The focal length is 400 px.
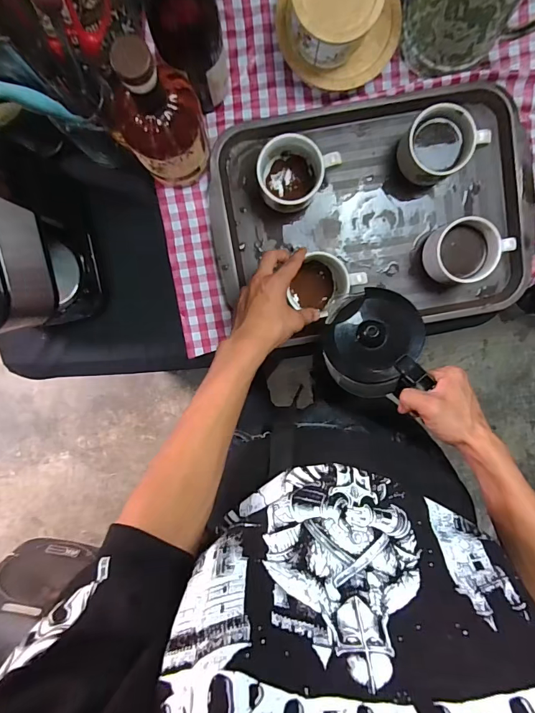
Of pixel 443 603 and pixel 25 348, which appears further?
pixel 25 348

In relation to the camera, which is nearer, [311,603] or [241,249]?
[311,603]

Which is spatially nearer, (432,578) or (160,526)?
(432,578)

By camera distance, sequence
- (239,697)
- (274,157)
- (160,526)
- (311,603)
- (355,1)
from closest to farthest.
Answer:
(239,697)
(311,603)
(160,526)
(355,1)
(274,157)

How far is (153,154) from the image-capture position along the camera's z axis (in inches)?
17.15

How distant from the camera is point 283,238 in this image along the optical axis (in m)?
0.57

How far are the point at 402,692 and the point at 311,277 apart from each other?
45.3 cm

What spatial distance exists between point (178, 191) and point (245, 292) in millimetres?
207

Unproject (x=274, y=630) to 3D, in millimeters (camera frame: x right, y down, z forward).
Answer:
(4, 156, 230)

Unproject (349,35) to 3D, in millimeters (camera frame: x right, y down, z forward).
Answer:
(88, -346, 436)

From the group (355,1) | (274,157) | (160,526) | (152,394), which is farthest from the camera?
(152,394)

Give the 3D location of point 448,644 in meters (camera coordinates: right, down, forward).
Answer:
(0.103, 0.163, 0.229)

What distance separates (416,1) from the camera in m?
0.47

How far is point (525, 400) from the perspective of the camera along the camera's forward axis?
1.31 metres

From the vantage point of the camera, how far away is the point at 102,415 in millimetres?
1275

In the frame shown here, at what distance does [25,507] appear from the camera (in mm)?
1290

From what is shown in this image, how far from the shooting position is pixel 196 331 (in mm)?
584

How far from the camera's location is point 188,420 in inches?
14.27

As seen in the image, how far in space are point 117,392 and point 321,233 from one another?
926mm

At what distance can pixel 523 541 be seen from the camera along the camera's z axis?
1.223 ft

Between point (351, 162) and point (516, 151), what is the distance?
0.22m

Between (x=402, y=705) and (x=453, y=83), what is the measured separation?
2.099 feet

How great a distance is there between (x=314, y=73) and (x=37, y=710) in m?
0.64
